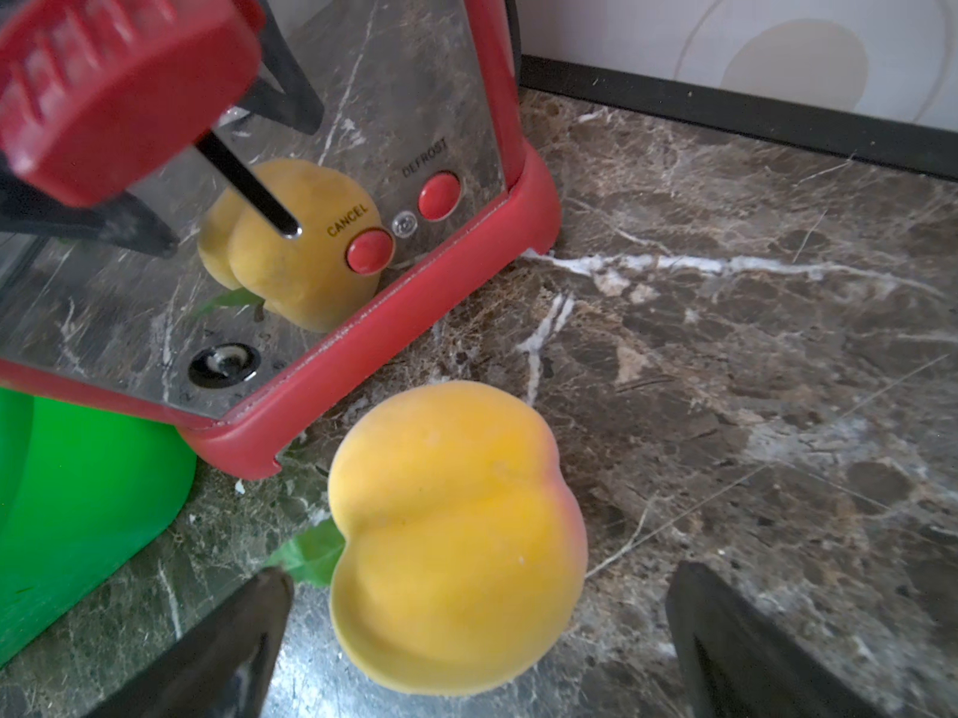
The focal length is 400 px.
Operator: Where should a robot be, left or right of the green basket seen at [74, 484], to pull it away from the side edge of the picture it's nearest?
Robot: right
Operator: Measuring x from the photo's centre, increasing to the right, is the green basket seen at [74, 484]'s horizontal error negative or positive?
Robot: negative
